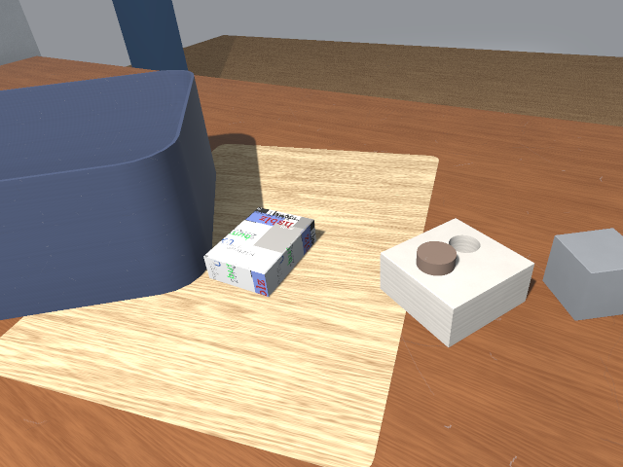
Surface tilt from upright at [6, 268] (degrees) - 0 degrees
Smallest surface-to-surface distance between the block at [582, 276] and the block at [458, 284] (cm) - 2.3 cm
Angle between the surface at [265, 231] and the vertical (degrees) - 90 degrees
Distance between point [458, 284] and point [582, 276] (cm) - 8.0 cm
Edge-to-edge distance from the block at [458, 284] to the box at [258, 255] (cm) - 7.6 cm
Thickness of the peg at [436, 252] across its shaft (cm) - 2.6 cm
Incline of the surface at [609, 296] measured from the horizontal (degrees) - 90 degrees
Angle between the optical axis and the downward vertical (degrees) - 56 degrees
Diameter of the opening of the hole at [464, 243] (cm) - 2.2 cm
